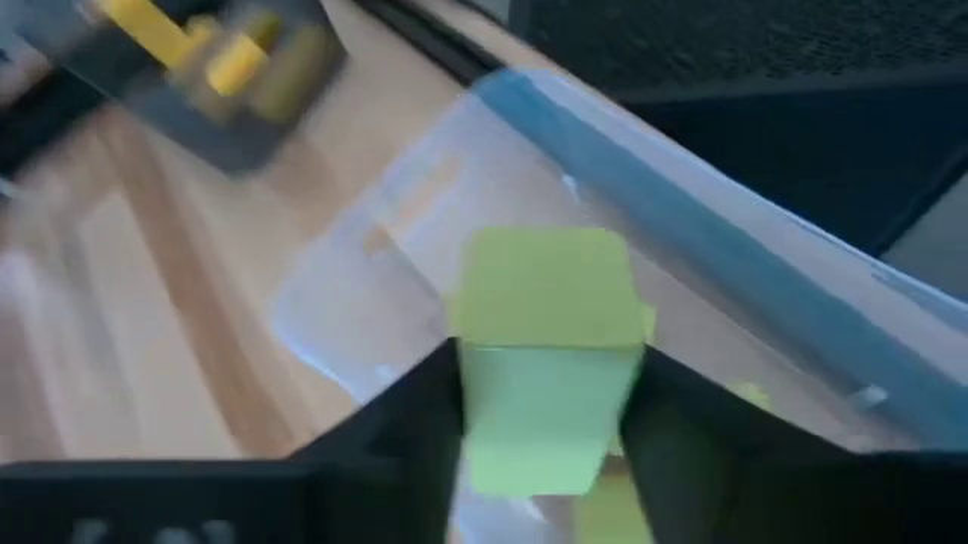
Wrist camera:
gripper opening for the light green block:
3 cm
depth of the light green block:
8 cm
